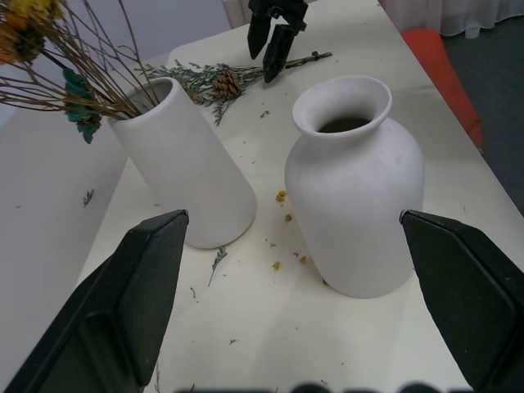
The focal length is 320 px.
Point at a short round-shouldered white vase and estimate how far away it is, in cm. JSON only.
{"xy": [356, 183], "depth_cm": 15.1}
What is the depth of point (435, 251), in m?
0.083
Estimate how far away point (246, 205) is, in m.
0.285
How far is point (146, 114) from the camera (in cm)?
20.5
